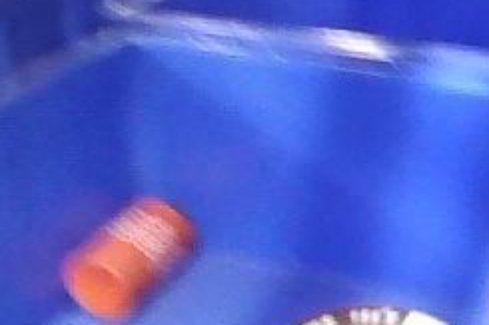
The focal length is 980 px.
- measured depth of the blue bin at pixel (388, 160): 0.631 m
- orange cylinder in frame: yes
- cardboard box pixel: cardboard box not visible
